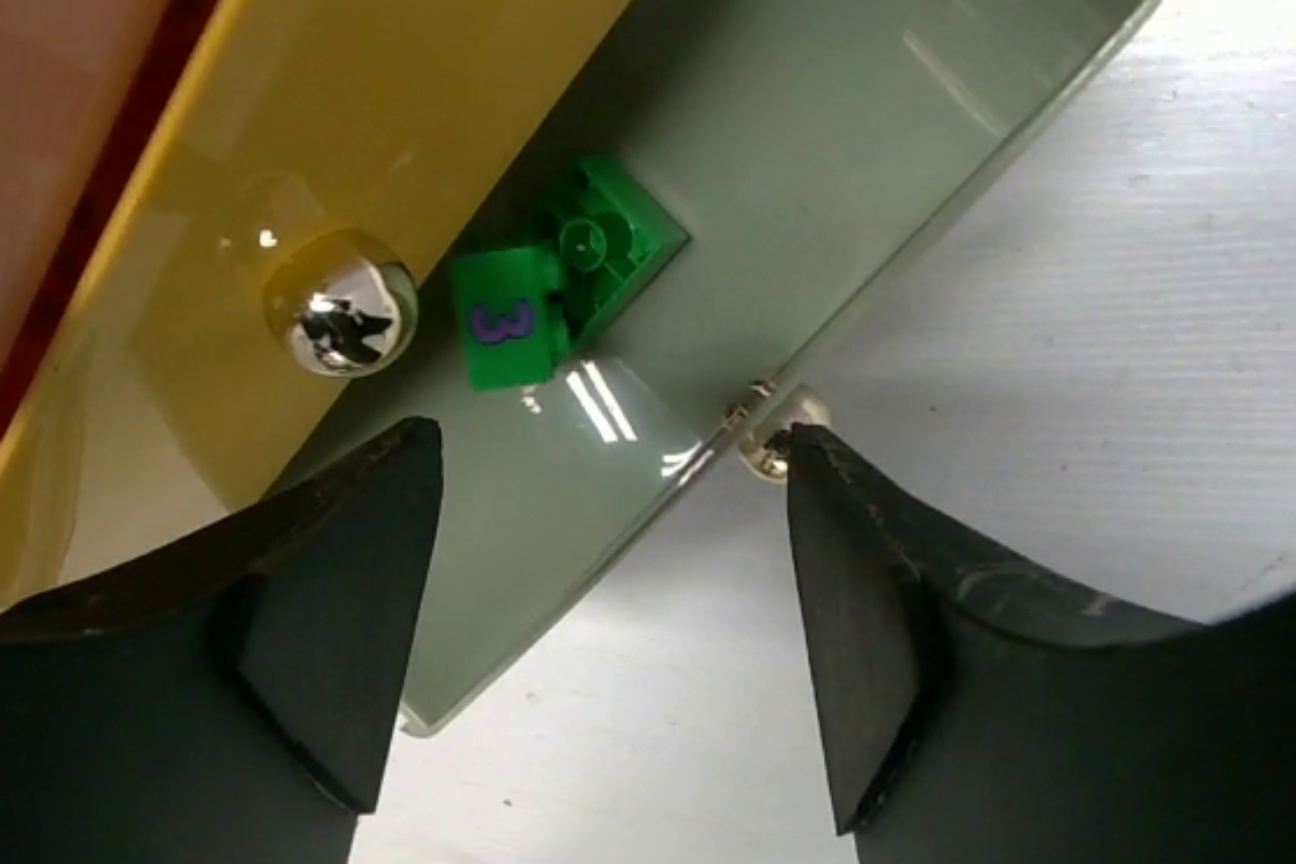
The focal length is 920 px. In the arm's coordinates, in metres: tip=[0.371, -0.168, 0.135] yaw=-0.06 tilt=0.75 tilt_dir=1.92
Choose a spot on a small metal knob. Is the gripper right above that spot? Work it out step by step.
Small metal knob: pixel (769, 449)
Spot straight below the gripper: (776, 318)
Offset right in the picture ≈ 0.014 m
Offset up in the picture ≈ -0.017 m
Picture right, in the arm's axes = (cos(yaw), sin(yaw)) = (cos(-0.06), sin(-0.06)) = (0.998, -0.060)
Picture up, in the arm's axes = (-sin(yaw), cos(yaw)) = (0.060, 0.998)
Move = offset right × picture right + offset up × picture up = 0.014 × (0.998, -0.060) + (-0.017) × (0.060, 0.998) = (0.013, -0.018) m
Target = tip + move = (0.371, -0.168) + (0.013, -0.018) = (0.384, -0.186) m
Length of the move = √(0.013² + (-0.018)²) = 0.022 m
Lined up (within 0.02 m)? 0.022 ≥ 0.02, so no
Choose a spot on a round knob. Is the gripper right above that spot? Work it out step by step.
Round knob: pixel (330, 305)
Spot straight below the gripper: (776, 318)
Offset right in the picture ≈ -0.034 m
Offset up in the picture ≈ 0.024 m
Picture right, in the arm's axes = (cos(yaw), sin(yaw)) = (cos(-0.06), sin(-0.06)) = (0.998, -0.060)
Picture up, in the arm's axes = (-sin(yaw), cos(yaw)) = (0.060, 0.998)
Move = offset right × picture right + offset up × picture up = -0.034 × (0.998, -0.060) + 0.024 × (0.060, 0.998) = (-0.032, 0.026) m
Target = tip + move = (0.371, -0.168) + (-0.032, 0.026) = (0.339, -0.142) m
Length of the move = √((-0.032)² + 0.026²) = 0.041 m
Lined up (within 0.02 m)? 0.041 ≥ 0.02, so no
